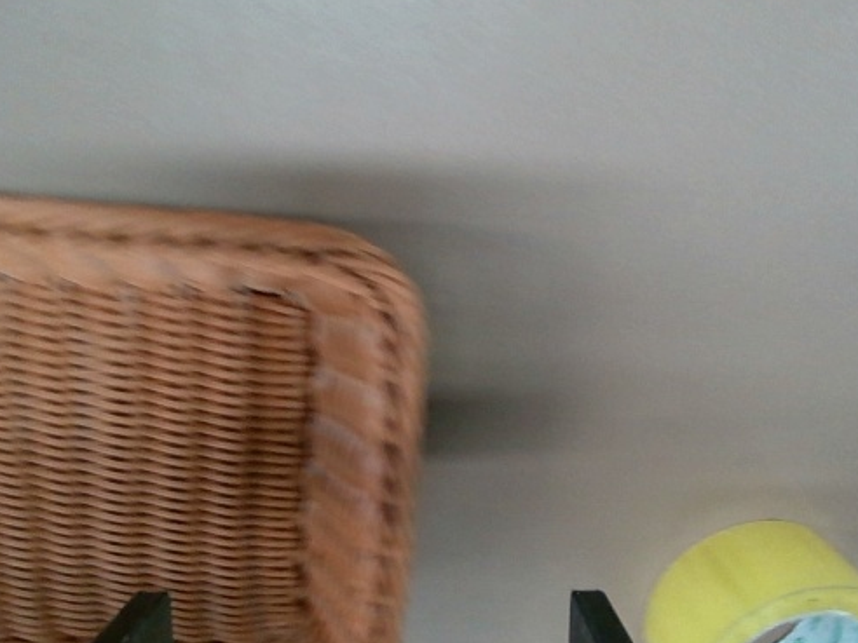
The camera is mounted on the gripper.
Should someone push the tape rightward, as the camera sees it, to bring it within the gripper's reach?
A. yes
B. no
B

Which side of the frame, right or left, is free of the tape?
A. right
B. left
B

